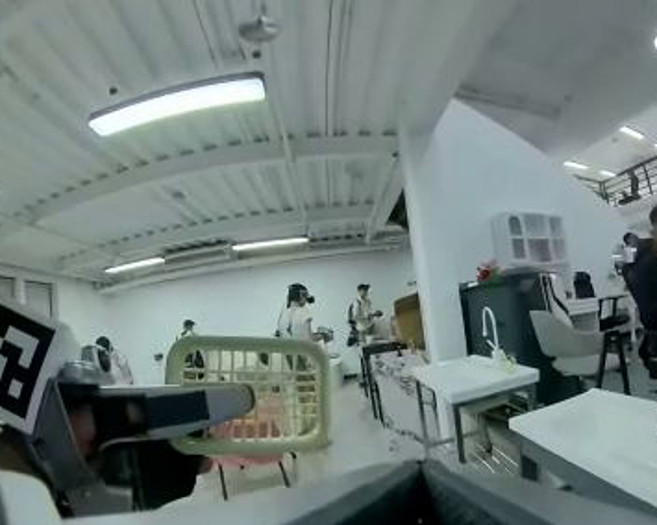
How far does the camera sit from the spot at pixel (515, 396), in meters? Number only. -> 1.09
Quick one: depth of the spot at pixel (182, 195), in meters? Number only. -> 3.56
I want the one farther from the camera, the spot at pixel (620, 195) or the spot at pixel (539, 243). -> spot at pixel (620, 195)
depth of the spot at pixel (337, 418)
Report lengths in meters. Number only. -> 3.17
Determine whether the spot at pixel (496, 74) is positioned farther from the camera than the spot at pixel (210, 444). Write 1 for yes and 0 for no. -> 1
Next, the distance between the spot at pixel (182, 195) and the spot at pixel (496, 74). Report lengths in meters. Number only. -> 6.14
